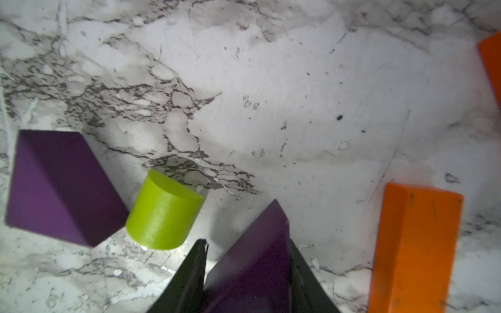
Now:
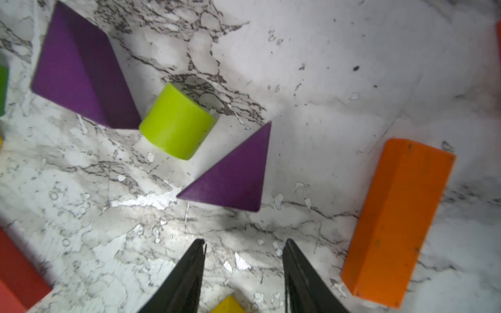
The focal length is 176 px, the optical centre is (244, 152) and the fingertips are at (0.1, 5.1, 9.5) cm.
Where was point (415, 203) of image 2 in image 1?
[430, 254]
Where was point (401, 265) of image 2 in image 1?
out of view
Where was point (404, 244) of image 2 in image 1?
[427, 299]
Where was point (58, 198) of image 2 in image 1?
[55, 305]
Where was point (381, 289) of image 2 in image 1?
out of view
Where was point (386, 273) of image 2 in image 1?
out of view
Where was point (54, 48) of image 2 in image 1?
[22, 180]
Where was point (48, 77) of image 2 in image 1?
[21, 209]
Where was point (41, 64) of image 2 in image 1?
[12, 198]
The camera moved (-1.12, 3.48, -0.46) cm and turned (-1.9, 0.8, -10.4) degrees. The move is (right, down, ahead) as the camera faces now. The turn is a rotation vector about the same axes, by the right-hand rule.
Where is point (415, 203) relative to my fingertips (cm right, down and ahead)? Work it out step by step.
Same point in image 1: (430, 254)
Lens distortion: small
With the camera's turn undone = (430, 254) rotated by (1.9, -0.8, 10.4) degrees = (401, 275)
Parallax in y = 275 − 203 = 72 px
Pixels from centre = 275 − 152 = 123 px
Depth = (focal length × move down − pixels from centre × move ahead) / parallax = (176 × 3.48 − 123 × (-0.46)) / 72 = (612.48 − (-56.58)) / 72 = 669.06 / 72 = 9.3 cm
Right of the camera ≈ 9.1 cm
Down from the camera ≈ 2.5 cm
From the fingertips = (right, down, depth) − fingertips = (9.1, 2.5, 9.3) − (0.1, 5.1, 9.5) = (9.0, -2.6, -0.2) cm
Between the fingers? no
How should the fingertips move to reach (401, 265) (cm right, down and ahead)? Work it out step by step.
Same point in image 1: out of view, so can't triangulate
Estimated depth ≈ 10.0 cm
Right of the camera ≈ 8.9 cm
Down from the camera ≈ 6.0 cm
From the fingertips = (right, down, depth) − fingertips = (8.9, 6.0, 10.0) − (0.1, 5.1, 9.5) = (8.8, 0.9, 0.5) cm
Between the fingers? no
